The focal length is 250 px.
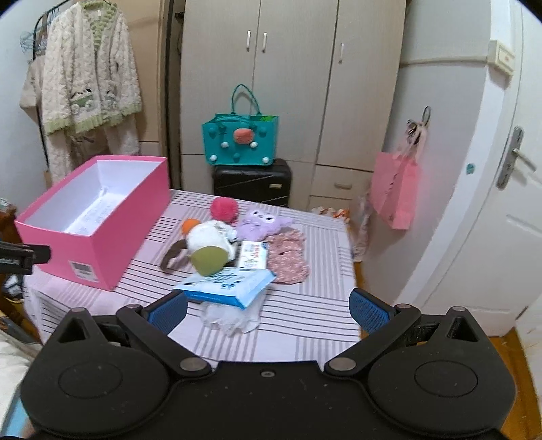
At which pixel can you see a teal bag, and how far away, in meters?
(240,142), 0.974 meters

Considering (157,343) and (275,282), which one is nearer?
(157,343)

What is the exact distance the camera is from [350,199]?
1.38 metres

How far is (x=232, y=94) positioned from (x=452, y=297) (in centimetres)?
134.1

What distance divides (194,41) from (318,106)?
0.67 meters

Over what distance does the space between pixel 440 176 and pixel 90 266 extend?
954mm

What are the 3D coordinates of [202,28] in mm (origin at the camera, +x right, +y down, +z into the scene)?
(-292, -938, 832)

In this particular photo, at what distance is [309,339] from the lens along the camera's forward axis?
0.32 metres

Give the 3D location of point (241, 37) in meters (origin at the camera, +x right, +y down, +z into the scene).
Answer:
(-0.115, -0.883, 0.871)

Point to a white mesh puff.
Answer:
(230, 320)

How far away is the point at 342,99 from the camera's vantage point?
1.04m

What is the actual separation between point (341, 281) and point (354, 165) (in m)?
1.01

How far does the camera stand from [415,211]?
33.37 inches

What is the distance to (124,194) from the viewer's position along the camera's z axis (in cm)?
54.1

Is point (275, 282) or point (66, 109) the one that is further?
point (66, 109)

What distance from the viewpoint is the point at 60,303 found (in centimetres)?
28.9

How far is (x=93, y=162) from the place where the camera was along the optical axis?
1.570ft

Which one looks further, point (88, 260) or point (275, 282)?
point (275, 282)

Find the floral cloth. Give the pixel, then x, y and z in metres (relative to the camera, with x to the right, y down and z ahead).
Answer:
(289, 262), at (0.037, 0.044, 0.402)

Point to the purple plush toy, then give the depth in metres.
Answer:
(262, 223), 0.465 metres

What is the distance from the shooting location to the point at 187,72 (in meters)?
0.96

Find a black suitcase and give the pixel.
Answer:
(252, 181)
